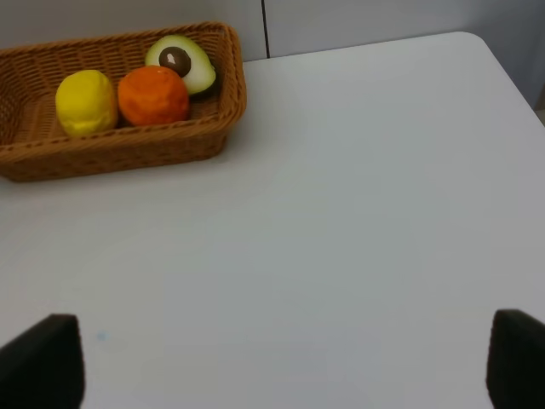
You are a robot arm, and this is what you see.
Operator: Determine whether the surface at [239, 388] is located at a distance greater than 200 mm from the camera. Return JSON.
Robot: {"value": true}
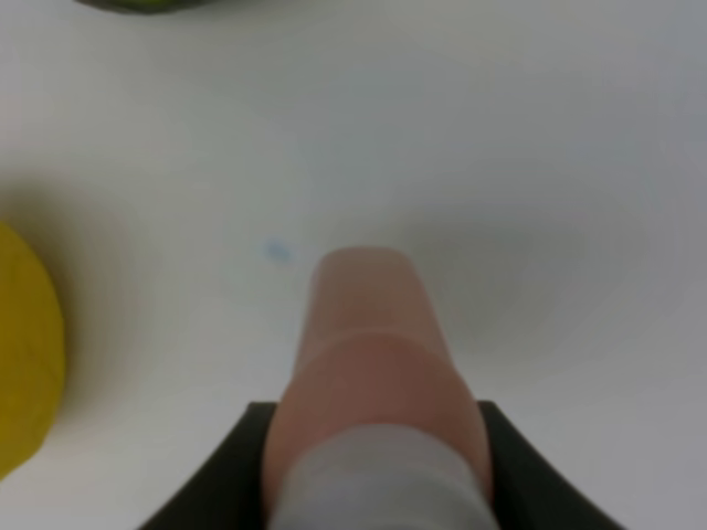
Operator: Determine whether the surface at [218, 99] is located at a distance greater than 500 mm from the camera. Return JSON.
Robot: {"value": false}
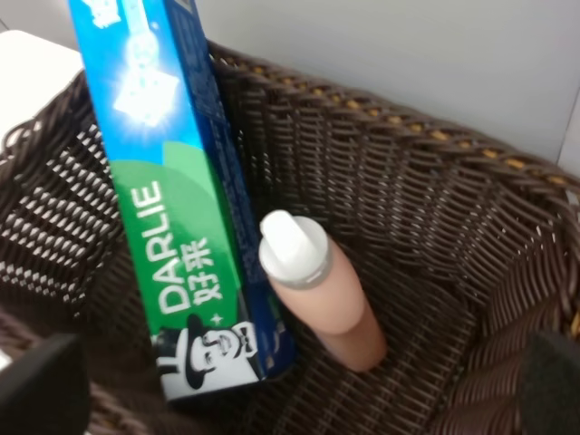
Operator: Determine whether the surface at [198, 358] is located at a distance greater than 100 mm from the camera. Return JSON.
Robot: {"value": true}
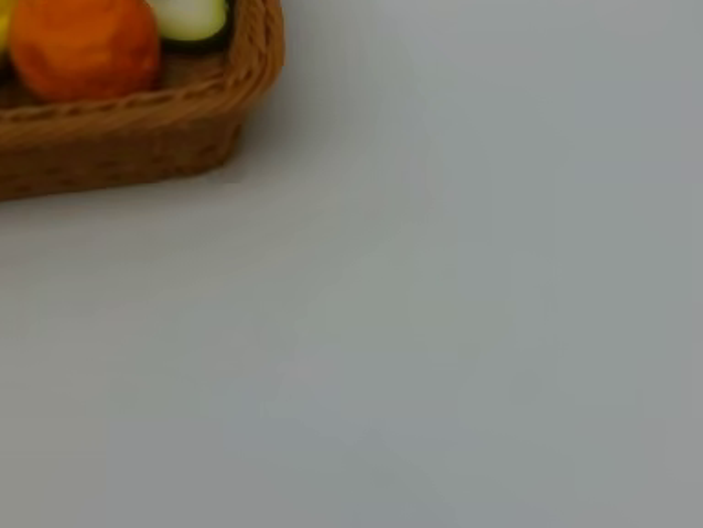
Operator: Determine whether the surface at [240, 376] is located at a distance greater than 700 mm from the camera. Return JSON.
Robot: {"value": false}
